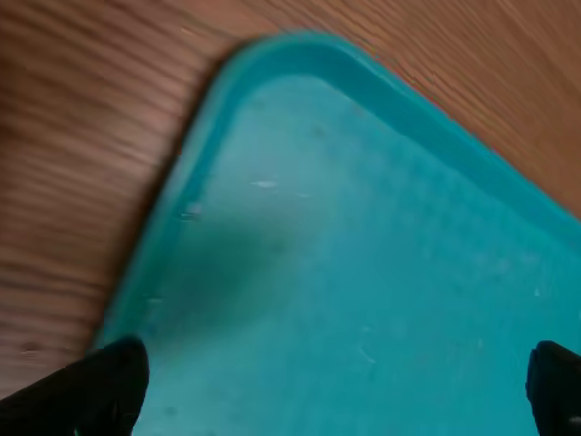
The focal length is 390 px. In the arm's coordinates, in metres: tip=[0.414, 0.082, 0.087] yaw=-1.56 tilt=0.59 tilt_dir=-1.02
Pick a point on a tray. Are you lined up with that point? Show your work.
Tray: pixel (373, 267)
Where the gripper would land: (233, 264)
Error right in the image ≈ 0.075 m
Error up in the image ≈ -0.012 m
Image right, in the arm's axes = (cos(yaw), sin(yaw)) = (cos(-1.56), sin(-1.56)) = (0.011, -1.000)
Image up, in the arm's axes = (-sin(yaw), cos(yaw)) = (1.000, 0.011)
Move = error right × image right + error up × image up = 0.075 × (0.011, -1.000) + (-0.012) × (1.000, 0.011) = (-0.011, -0.075) m
Target = tip + move = (0.414, 0.082) + (-0.011, -0.075) = (0.403, 0.007) m
Length of the move = √((-0.011)² + (-0.075)²) = 0.076 m
Lined up (within 0.02 m)? 0.076 ≥ 0.02, so no
